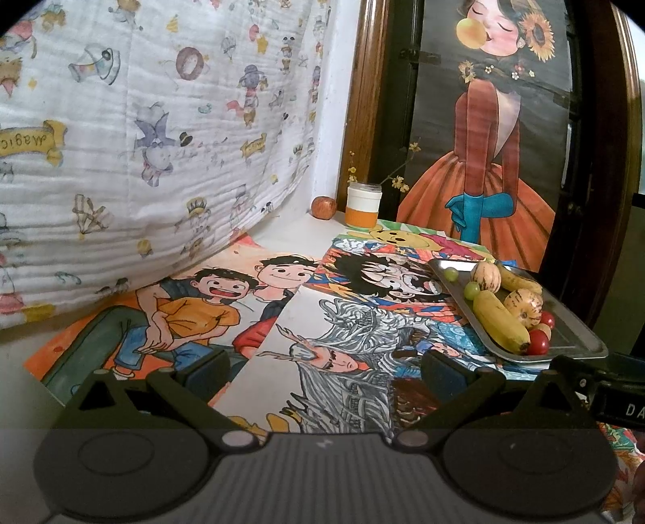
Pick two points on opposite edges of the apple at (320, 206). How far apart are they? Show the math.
Real span ≈ 6.6 cm
Endpoints: (311, 205), (336, 210)
Apparent span = sqrt((336 - 311)^2 + (210 - 205)^2) = 25 px
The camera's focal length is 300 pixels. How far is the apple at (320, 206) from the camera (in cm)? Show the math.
Depth = focal length * real span / apparent span = 300 * 6.6 / 25 = 79.2 cm
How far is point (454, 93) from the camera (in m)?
0.803
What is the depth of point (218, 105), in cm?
27.2
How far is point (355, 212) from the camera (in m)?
0.706
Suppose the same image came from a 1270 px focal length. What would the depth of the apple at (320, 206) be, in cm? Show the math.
Depth = focal length * real span / apparent span = 1270 * 6.6 / 25 = 335.3 cm
